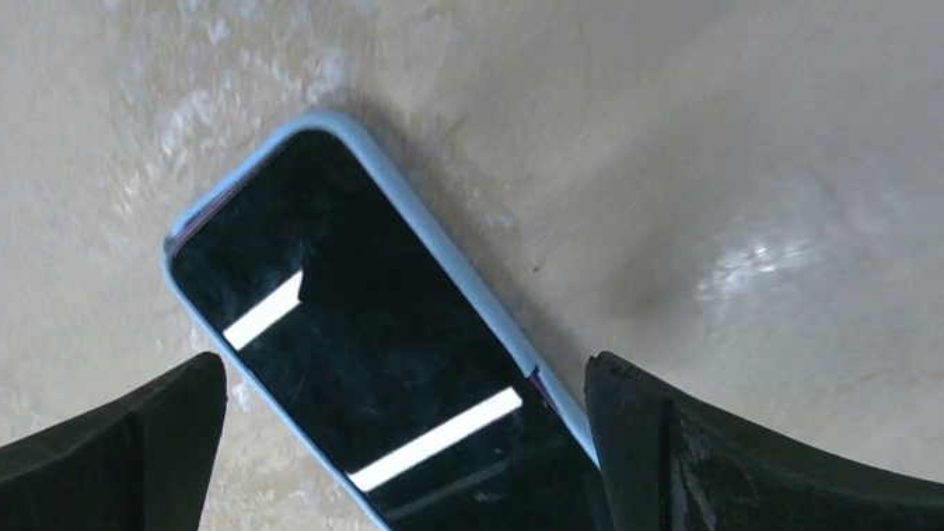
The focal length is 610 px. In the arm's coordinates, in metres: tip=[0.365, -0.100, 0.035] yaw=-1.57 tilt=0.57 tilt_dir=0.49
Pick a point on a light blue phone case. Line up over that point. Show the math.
Light blue phone case: pixel (324, 119)
Going straight down, the gripper lands at: (421, 337)
Gap right in the picture ≈ -0.024 m
Gap up in the picture ≈ 0.055 m
Picture right, in the arm's axes = (cos(yaw), sin(yaw)) = (cos(-1.57), sin(-1.57)) = (0.001, -1.000)
Picture up, in the arm's axes = (-sin(yaw), cos(yaw)) = (1.000, 0.001)
Move = gap right × picture right + gap up × picture up = -0.024 × (0.001, -1.000) + 0.055 × (1.000, 0.001) = (0.055, 0.024) m
Target = tip + move = (0.365, -0.100) + (0.055, 0.024) = (0.420, -0.076) m
Distance to move = √(0.055² + 0.024²) = 0.060 m
Lined up before moving (within 0.02 m)? 0.060 ≥ 0.02, so no
